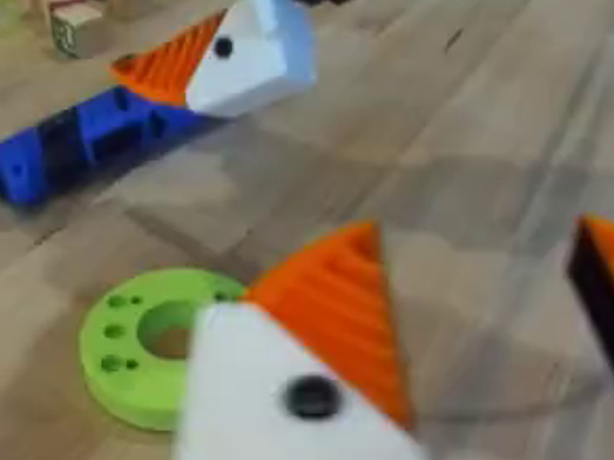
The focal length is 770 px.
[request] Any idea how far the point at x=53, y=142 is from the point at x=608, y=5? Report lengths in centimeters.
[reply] 57.2 cm
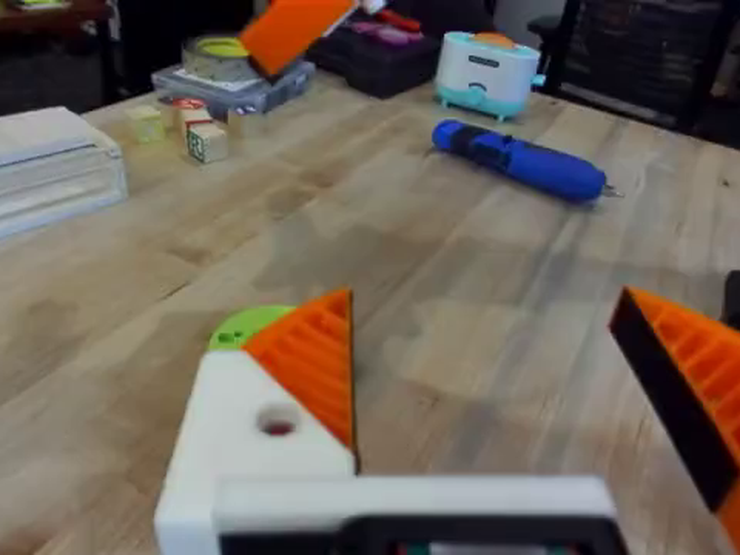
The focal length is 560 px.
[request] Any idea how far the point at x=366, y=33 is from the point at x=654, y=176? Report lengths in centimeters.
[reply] 44.7 cm
